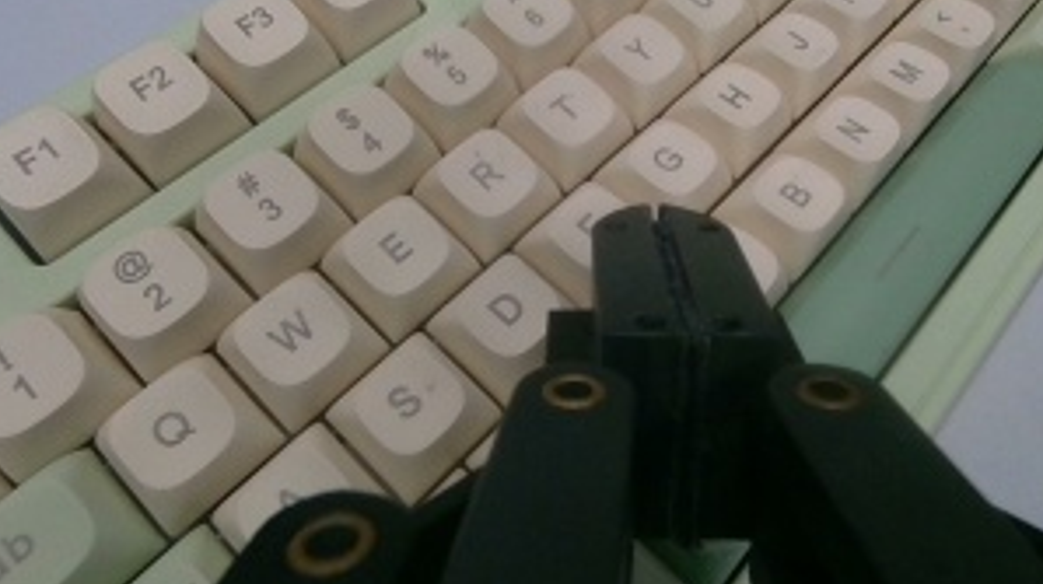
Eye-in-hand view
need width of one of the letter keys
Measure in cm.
1.7
